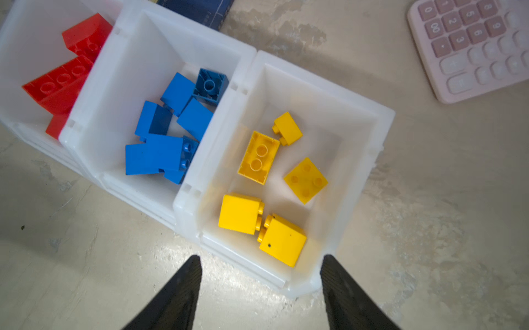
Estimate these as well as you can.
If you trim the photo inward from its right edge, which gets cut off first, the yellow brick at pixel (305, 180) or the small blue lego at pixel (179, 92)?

the yellow brick

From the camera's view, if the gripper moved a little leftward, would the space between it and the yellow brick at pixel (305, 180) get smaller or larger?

larger

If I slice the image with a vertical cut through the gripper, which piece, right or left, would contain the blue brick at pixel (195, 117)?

left

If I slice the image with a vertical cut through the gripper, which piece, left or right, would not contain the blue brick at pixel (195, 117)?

right

